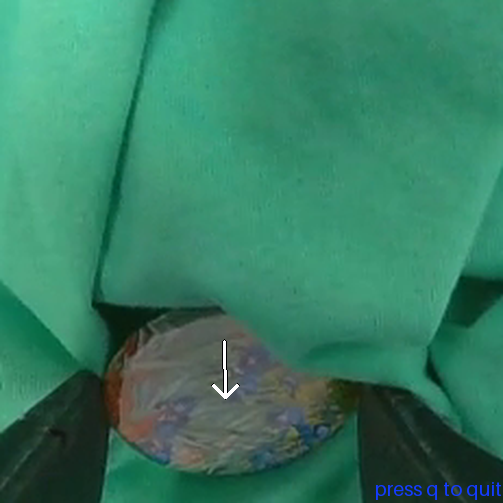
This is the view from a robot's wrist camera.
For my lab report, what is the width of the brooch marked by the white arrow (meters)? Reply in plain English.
To grasp the brooch marked by the white arrow, the gripper must open about 0.036 m.
